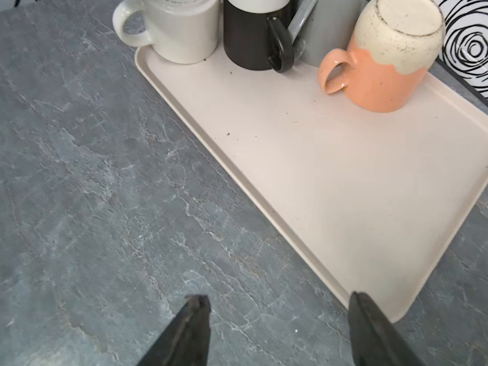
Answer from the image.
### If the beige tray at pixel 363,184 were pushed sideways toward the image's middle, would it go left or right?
Left.

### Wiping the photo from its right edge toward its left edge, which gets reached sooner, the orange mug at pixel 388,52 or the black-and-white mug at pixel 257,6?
The orange mug.

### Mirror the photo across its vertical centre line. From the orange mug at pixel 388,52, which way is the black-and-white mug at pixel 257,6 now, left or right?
Right.

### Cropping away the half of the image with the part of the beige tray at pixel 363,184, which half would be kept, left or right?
Left.

